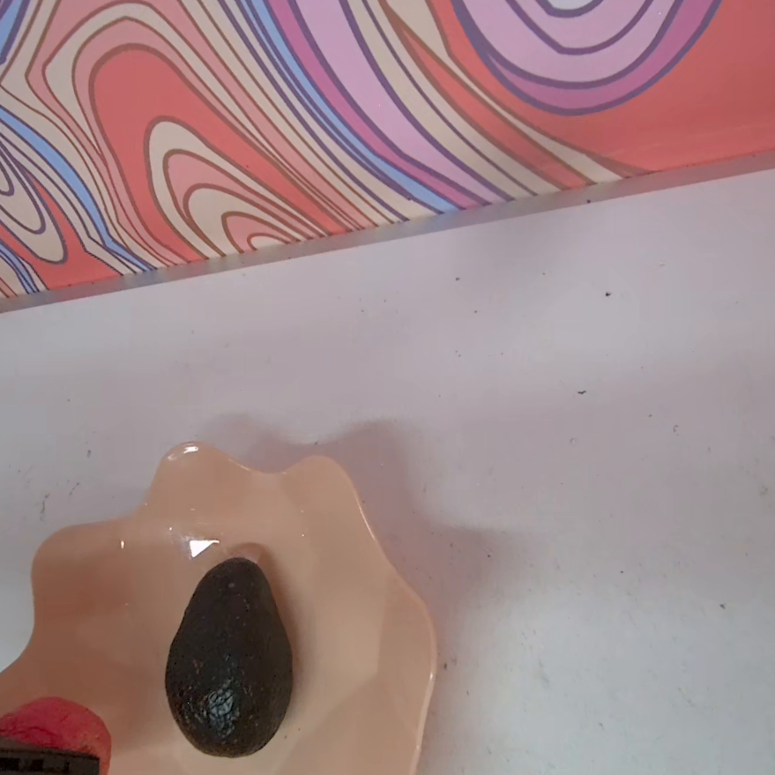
If this photo were rotated 90 degrees clockwise, would the red fruit @ (53,722) be above or below the dark avocado? -> Above
If the dark avocado is handed over to where the red fruit @ (53,722) sits, which way does it travel in the image, right or left? -> Left
